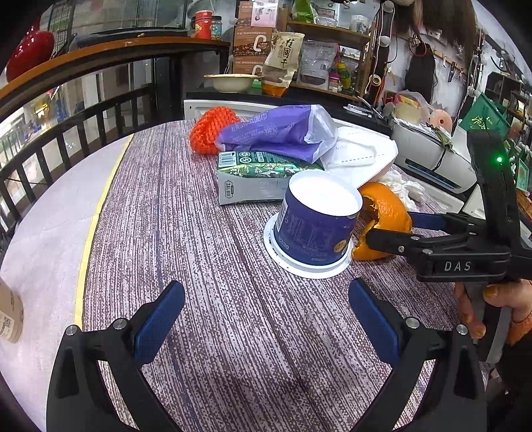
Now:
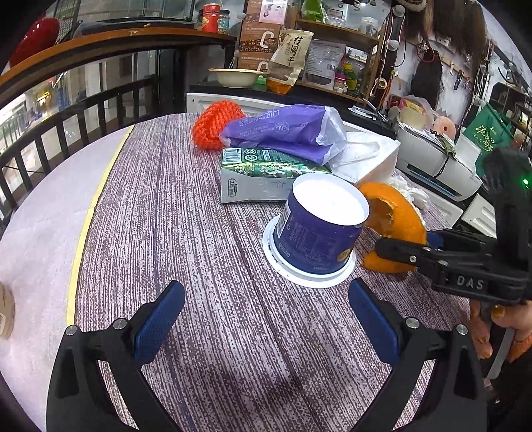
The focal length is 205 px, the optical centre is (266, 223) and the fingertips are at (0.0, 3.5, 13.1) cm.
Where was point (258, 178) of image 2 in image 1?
[253, 179]
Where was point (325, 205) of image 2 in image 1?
[319, 198]
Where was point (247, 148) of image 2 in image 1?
[241, 151]
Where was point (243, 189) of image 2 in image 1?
[239, 191]
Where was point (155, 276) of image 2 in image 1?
[159, 275]
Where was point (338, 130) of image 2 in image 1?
[325, 127]
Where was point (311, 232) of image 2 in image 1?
[307, 224]
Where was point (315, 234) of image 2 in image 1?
[311, 225]
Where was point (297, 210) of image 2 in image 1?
[294, 204]
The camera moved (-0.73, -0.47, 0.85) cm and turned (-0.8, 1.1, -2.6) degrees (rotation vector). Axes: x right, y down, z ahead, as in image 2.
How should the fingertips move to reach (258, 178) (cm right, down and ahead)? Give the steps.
Match in image 1: (253, 179)
Lens distortion: small
Without the rotation = (253, 179) rotated by (0.8, -1.1, 2.6) degrees = (251, 175)
Disparity in x = 251 − 258 = -7 px, too small to triangulate
Depth by eye ≈ 18.9 cm
Right of the camera = (x − centre x) × depth / focal length = (258 − 266) × 18.9 / 205 = -0.7 cm
Down from the camera = (y − centre y) × depth / focal length = (178 − 223) × 18.9 / 205 = -4.1 cm
From the fingertips = (right, down, depth) − fingertips = (-0.7, -4.1, 18.9) − (0.0, 3.5, 13.1) = (-0.7, -7.6, 5.8) cm
Between the fingers? no
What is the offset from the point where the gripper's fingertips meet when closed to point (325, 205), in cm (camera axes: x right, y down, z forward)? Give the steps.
Match in image 1: (319, 198)
Lens distortion: small
Without the rotation = (319, 198) rotated by (0.8, -1.1, 2.6) degrees = (316, 198)
Disparity in x = 316 − 325 = -9 px, too small to triangulate
Depth by eye ≈ 14.0 cm
Right of the camera = (x − centre x) × depth / focal length = (325 − 266) × 14.0 / 205 = 4.0 cm
Down from the camera = (y − centre y) × depth / focal length = (205 − 223) × 14.0 / 205 = -1.2 cm
From the fingertips = (right, down, depth) − fingertips = (4.0, -1.2, 14.0) − (0.0, 3.5, 13.1) = (4.0, -4.7, 0.9) cm
Between the fingers? no
